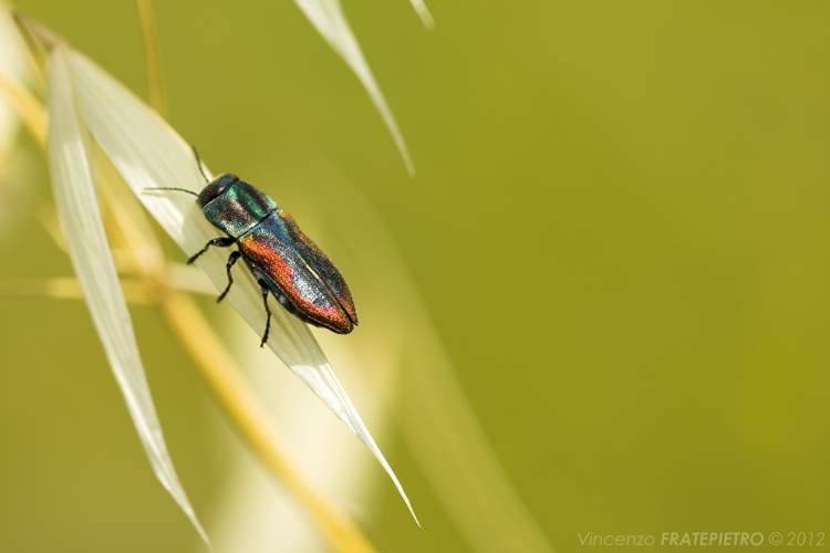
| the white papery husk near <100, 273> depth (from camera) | 2.6cm |
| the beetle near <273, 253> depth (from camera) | 3.9cm |
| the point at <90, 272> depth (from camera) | 2.6cm |
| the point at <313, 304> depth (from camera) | 3.7cm |
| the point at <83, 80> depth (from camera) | 2.9cm |
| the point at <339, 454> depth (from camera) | 5.1cm |
